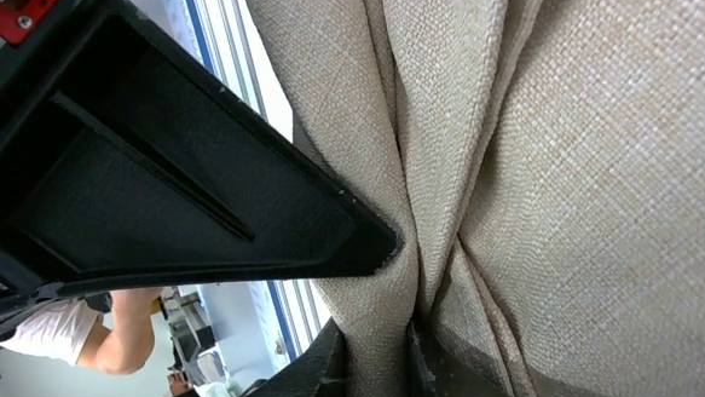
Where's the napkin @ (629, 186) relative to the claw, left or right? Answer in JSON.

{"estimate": "right"}

